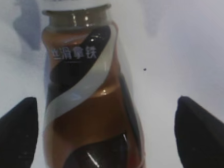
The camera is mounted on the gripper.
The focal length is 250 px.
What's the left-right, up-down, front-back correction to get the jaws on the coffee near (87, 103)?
left: 0.4 inches, up: 0.3 inches, back: 0.0 inches
